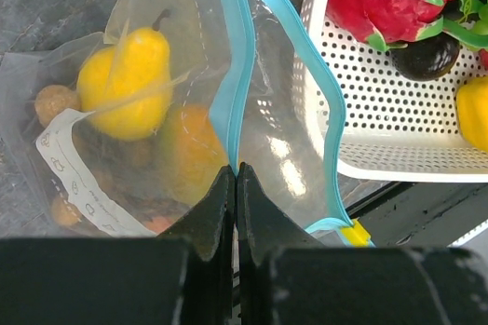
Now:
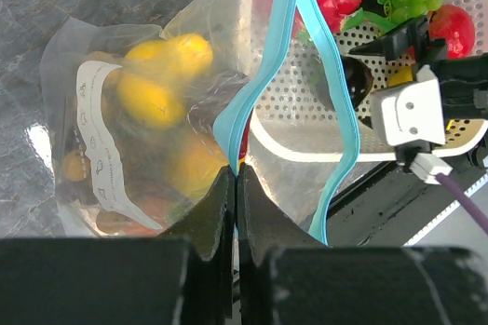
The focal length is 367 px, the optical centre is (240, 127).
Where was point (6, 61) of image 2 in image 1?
[50, 25]
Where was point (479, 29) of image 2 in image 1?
out of view
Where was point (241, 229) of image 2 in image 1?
on the gripper
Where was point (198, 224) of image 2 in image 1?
on the gripper
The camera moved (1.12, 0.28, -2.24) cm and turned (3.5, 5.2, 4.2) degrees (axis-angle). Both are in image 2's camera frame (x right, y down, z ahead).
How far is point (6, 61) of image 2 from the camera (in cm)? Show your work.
In image 1: (50, 25)
Lens distortion: small
Without the rotation = (50, 25) rotated by (-3.5, -5.2, -4.2) degrees = (2, 60)
Disparity in x = 2 - 6 = -4 px, too small to triangulate
Depth by eye ≈ 32.9 cm
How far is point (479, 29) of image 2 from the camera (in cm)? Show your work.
In image 1: out of view, so can't triangulate
Depth by eye ≈ 46.9 cm
